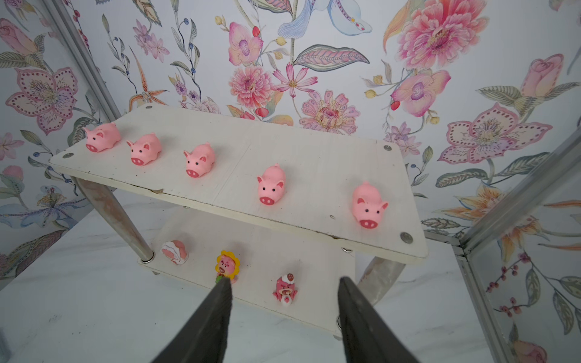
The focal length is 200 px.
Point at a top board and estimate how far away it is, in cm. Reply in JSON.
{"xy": [327, 163], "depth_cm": 30.2}
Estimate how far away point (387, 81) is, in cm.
44.5
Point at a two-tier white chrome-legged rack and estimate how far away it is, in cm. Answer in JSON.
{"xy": [287, 243], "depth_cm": 52.0}
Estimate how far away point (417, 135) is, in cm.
49.7
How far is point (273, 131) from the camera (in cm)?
36.2
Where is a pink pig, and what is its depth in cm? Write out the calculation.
Pixel: (368, 209)
Endpoints: (354, 217), (380, 196)
Size in pixels = sqrt((380 - 354)^2 + (217 - 196)^2) = 33 px
Real size: about 3.5 cm
Distance = focal length * real size / size in pixels = 200 * 3.5 / 33 = 21.2 cm
